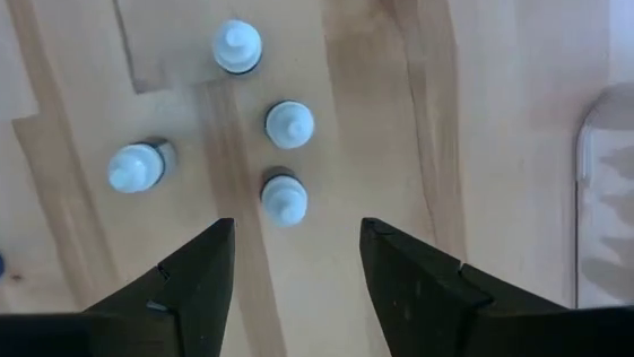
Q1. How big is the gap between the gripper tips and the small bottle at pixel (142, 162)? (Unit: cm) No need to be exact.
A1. 6 cm

